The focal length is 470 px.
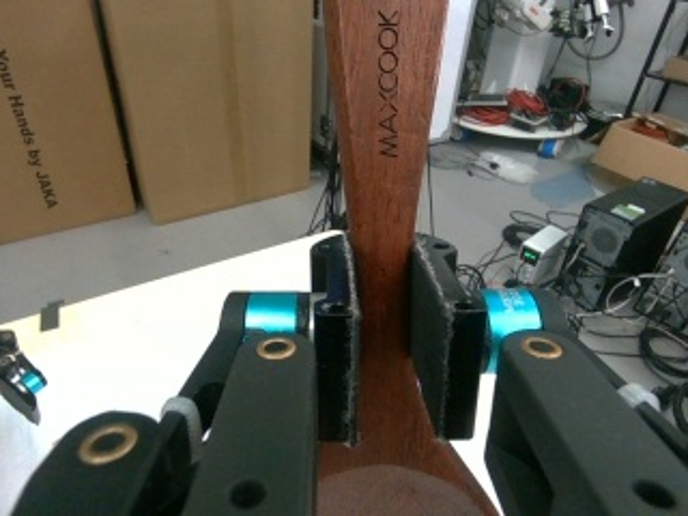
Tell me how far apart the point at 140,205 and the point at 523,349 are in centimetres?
214.0

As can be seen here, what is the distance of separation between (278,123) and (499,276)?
1.096 metres

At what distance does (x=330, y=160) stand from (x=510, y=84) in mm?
1277

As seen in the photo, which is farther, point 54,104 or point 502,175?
point 502,175

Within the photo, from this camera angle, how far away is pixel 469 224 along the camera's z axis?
205.1cm

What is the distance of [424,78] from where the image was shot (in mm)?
83

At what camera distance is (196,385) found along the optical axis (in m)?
0.069

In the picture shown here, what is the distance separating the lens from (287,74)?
1888mm

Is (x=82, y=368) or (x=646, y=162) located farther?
(x=646, y=162)

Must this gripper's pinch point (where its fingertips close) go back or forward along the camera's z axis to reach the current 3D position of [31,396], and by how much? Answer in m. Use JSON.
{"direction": "forward", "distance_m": 0.208}

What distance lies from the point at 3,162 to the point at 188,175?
62.6 centimetres

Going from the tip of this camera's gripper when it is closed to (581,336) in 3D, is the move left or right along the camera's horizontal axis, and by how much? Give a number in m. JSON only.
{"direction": "right", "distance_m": 0.761}

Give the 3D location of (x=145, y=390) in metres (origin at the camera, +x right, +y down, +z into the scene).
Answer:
(-0.209, 0.139, 0.485)

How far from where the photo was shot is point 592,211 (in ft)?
4.895

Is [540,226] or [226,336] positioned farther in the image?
[540,226]

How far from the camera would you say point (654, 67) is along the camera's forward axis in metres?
2.669

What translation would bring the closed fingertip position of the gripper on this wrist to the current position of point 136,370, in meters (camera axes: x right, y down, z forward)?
(-0.233, 0.118, 0.392)

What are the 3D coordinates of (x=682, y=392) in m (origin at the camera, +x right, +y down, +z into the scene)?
(0.884, 0.352, 1.238)

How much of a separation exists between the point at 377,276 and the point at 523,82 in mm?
3059

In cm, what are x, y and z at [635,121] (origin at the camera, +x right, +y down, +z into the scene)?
(147.5, -69.2, 239.4)

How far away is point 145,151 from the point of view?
1725mm

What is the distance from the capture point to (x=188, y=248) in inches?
69.88

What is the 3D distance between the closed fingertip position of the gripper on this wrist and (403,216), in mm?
26

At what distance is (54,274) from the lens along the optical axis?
160.4 cm

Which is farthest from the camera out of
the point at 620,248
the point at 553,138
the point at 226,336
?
the point at 553,138

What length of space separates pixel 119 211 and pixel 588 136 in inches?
103.81

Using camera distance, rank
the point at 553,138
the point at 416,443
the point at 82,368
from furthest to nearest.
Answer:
the point at 553,138, the point at 82,368, the point at 416,443
